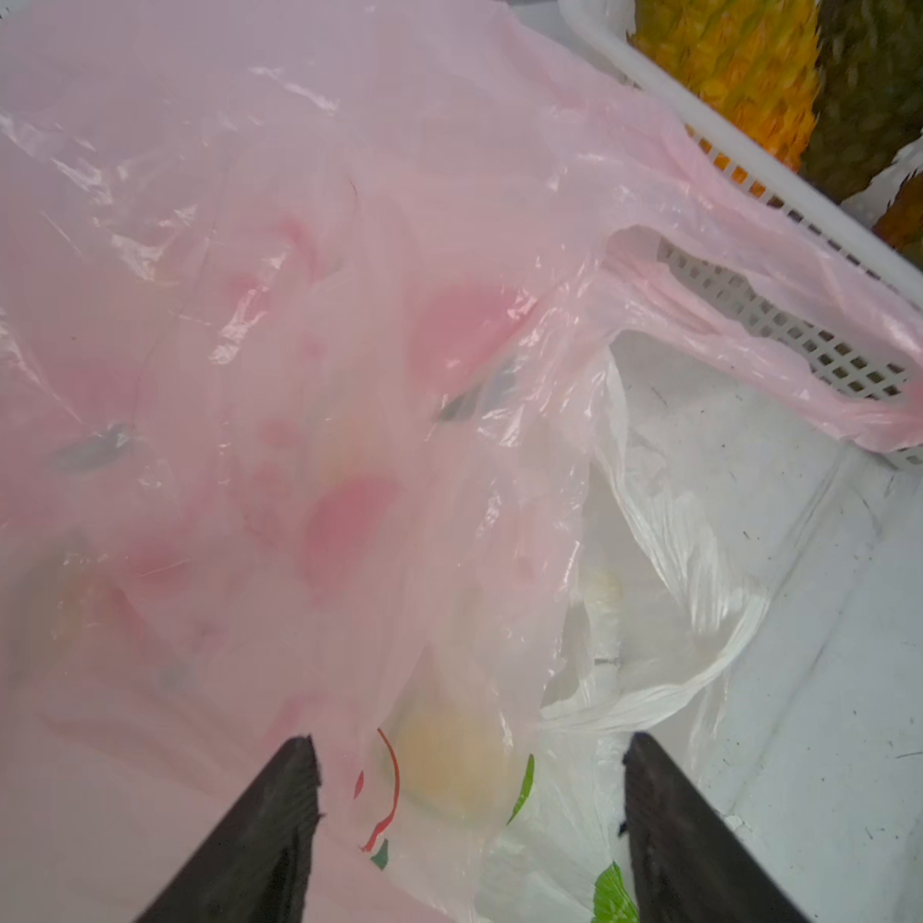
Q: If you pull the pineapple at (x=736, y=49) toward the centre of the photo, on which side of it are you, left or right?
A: left
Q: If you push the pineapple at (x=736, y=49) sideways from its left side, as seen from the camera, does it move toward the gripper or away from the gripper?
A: away from the gripper
